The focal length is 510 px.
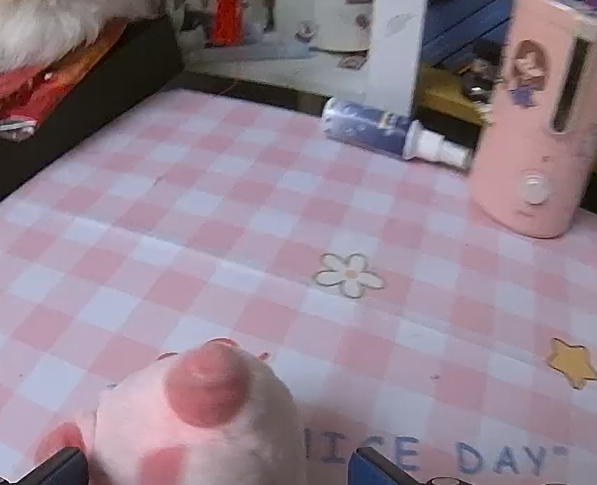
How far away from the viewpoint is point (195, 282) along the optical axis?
282mm

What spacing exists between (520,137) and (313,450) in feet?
0.791

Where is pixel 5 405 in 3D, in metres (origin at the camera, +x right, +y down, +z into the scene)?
(-0.138, 0.074, 0.207)

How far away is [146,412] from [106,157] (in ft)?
0.977

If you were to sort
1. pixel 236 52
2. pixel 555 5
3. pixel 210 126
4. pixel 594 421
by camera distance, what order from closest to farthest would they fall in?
pixel 594 421
pixel 555 5
pixel 210 126
pixel 236 52

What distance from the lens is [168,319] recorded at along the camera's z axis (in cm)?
26.0

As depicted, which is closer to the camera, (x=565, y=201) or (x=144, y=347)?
(x=144, y=347)

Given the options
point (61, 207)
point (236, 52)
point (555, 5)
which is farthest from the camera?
point (236, 52)

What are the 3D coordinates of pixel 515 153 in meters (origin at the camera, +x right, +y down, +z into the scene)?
(0.148, -0.064, 0.327)

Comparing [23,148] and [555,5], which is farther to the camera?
[23,148]

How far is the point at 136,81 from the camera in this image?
454 millimetres

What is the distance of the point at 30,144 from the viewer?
0.348 metres

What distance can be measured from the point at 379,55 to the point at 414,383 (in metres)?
0.273

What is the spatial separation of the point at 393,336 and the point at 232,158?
0.637ft

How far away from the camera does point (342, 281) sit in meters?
0.293

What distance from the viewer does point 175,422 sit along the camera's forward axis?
0.130 metres

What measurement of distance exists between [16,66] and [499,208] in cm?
38.8

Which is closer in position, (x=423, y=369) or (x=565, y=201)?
(x=423, y=369)

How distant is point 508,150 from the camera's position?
13.06 inches

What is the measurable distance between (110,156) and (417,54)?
255 mm

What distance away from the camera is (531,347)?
27.0 centimetres

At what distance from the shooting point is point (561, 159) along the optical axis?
0.311 meters

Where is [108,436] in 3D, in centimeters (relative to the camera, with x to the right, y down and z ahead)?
(-5.1, 5.2, 12.5)
